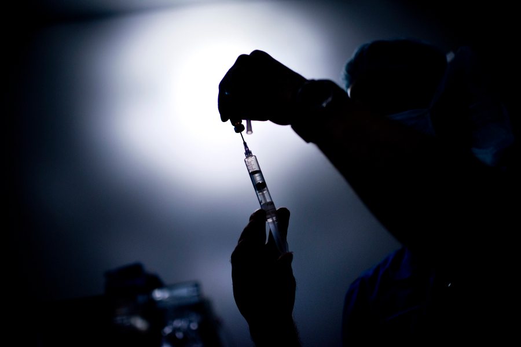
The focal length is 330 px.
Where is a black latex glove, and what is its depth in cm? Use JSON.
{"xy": [259, 89], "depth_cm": 36.6}
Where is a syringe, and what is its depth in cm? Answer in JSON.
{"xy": [264, 197], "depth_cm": 43.7}
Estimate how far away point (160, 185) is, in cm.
59.8
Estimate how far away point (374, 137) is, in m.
0.266
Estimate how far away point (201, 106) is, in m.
0.633
